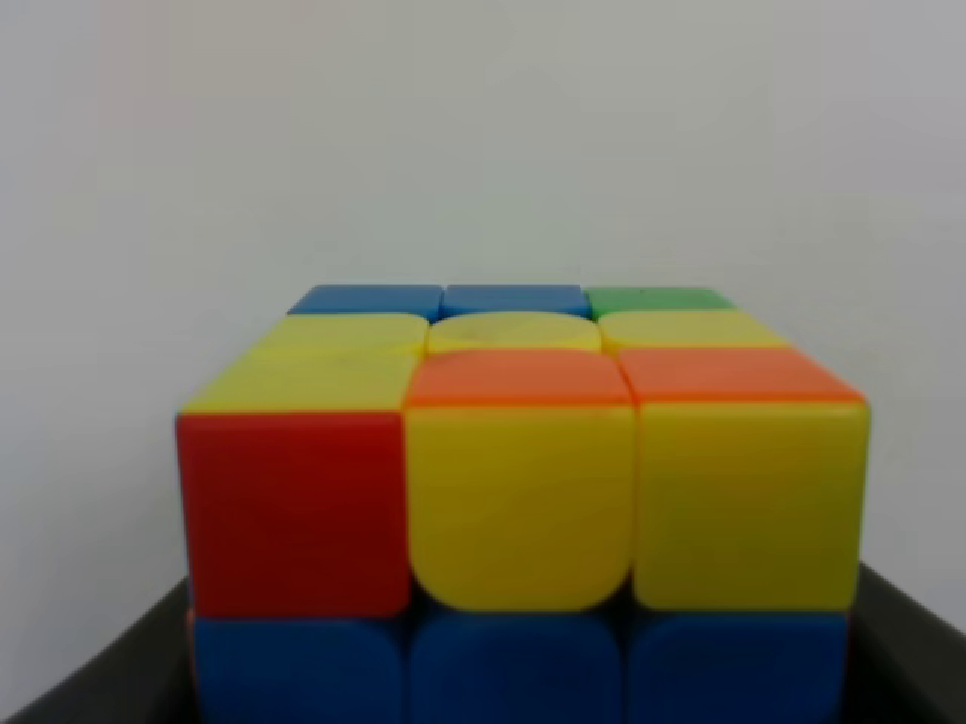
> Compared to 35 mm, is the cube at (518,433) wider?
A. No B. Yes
A.
